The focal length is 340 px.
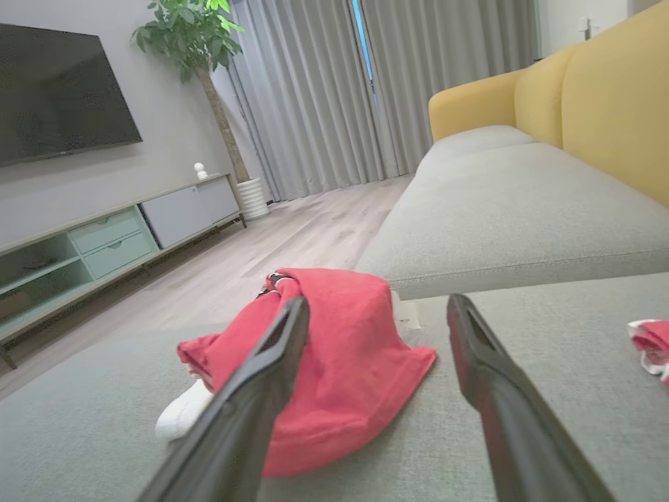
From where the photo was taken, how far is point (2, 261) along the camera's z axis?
1.84 metres

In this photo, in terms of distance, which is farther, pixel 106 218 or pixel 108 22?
pixel 108 22

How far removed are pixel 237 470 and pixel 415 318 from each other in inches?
11.97

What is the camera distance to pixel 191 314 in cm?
161.5

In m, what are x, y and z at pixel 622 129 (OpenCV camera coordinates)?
(0.648, -0.278, 0.718)

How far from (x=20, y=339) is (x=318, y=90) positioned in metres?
3.06

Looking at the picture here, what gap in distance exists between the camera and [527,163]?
0.93m

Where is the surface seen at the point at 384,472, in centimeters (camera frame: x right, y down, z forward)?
(2.9, 13.0, 18.9)

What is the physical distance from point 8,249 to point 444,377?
219.0 centimetres

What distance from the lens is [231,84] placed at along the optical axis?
12.543ft

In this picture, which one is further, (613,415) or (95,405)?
(95,405)

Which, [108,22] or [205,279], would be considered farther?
[108,22]

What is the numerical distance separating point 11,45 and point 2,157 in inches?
25.31

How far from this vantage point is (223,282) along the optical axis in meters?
1.92

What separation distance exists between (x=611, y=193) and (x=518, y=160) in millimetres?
445

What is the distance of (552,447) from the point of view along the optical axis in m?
0.05

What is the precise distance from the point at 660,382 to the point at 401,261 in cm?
41.3

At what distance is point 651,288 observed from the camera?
29.0cm

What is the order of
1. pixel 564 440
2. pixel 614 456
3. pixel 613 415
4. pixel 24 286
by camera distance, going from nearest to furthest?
pixel 564 440, pixel 614 456, pixel 613 415, pixel 24 286

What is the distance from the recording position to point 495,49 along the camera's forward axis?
293.2cm

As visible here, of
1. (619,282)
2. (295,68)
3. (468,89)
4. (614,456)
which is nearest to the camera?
(614,456)

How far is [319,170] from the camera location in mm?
3866

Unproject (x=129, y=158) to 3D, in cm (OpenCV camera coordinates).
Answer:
(-144.7, -65.1, 265.3)
